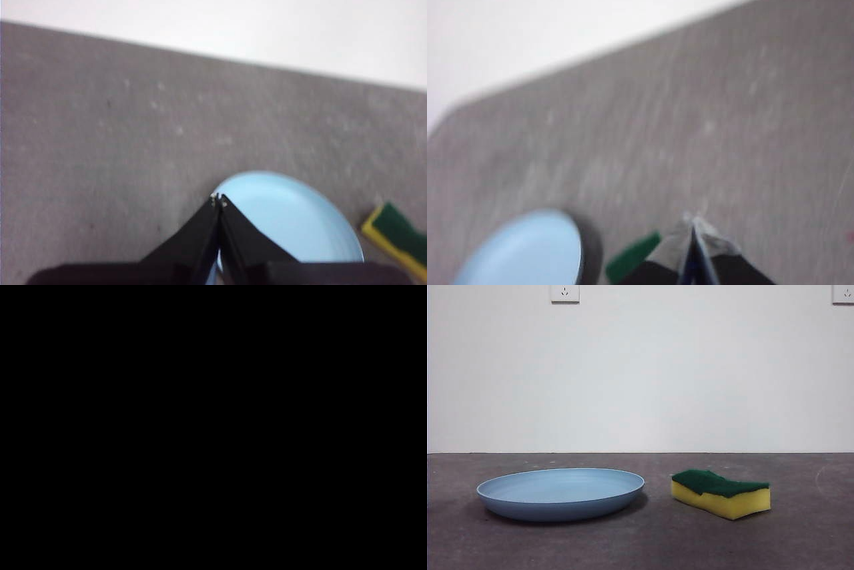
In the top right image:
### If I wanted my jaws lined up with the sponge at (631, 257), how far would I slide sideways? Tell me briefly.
Looks like 6.2cm left.

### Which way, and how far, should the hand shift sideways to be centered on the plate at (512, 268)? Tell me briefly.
23.0cm left, roughly.

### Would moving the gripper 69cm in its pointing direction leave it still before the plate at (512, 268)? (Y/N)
N

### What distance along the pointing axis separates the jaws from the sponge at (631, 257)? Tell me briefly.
Approximately 20.9cm.

